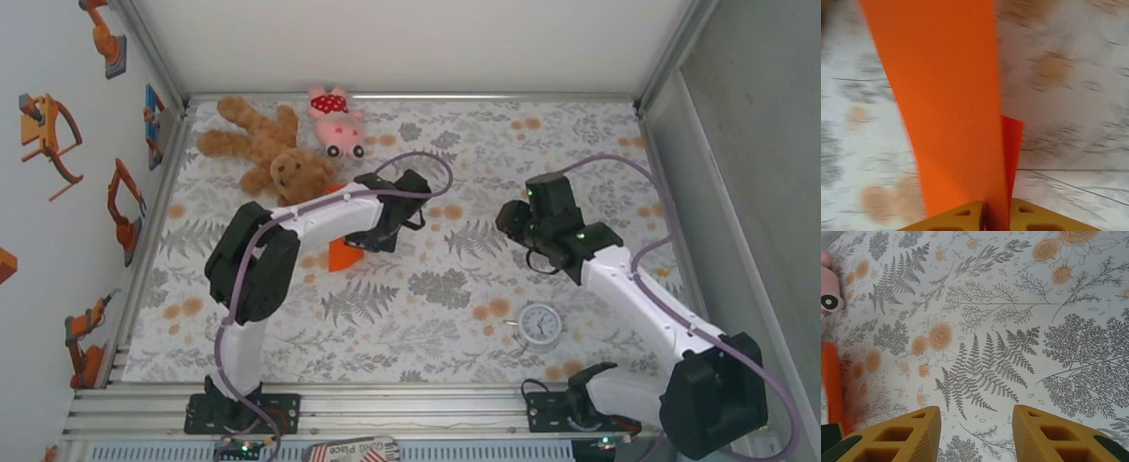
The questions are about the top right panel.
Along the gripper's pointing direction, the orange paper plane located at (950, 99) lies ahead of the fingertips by 2 inches.
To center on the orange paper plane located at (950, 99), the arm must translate left.
